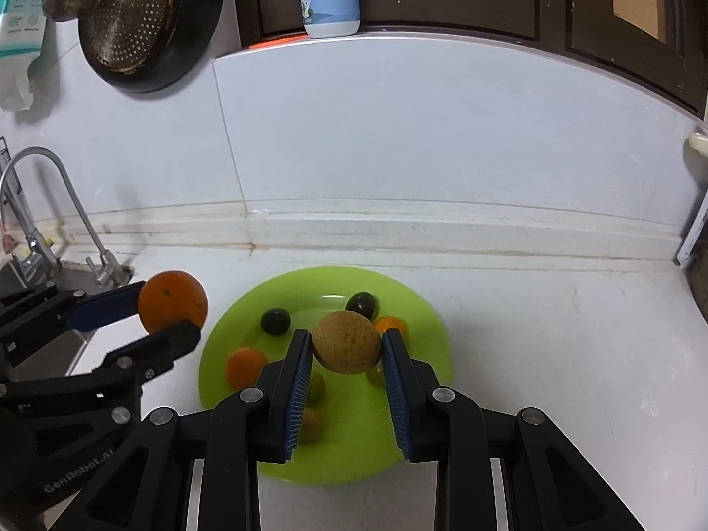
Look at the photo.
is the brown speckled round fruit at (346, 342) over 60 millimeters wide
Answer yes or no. no
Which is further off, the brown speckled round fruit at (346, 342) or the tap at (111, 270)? tap
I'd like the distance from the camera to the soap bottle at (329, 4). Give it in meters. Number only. 0.219
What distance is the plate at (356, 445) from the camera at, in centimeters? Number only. 18.9
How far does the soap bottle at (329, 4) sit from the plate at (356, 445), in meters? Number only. 0.378
